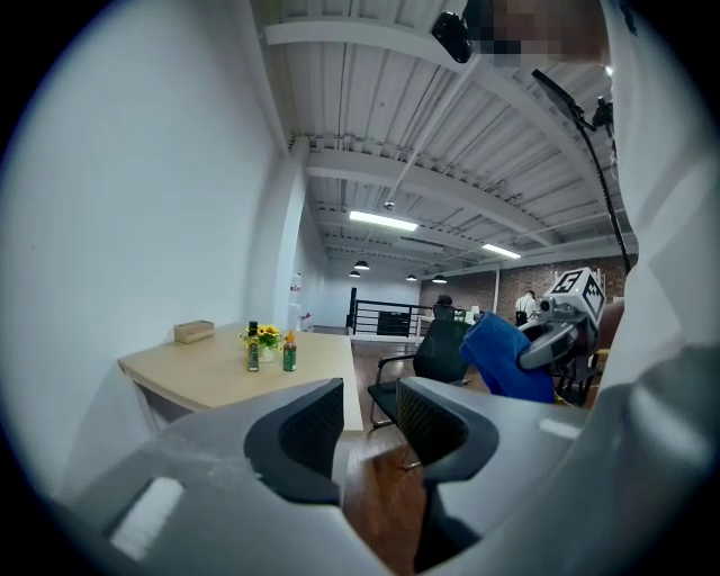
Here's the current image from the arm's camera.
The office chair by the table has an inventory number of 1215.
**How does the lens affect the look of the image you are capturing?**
Strong fisheye distortion with dark corners

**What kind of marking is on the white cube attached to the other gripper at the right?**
It has black-and-white square fiducial-style markers on its faces.

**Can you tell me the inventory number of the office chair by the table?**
The office chair's inventory number is 1215.

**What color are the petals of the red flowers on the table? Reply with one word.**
Yellow

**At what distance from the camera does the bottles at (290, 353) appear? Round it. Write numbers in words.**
Sixty-three centimetres

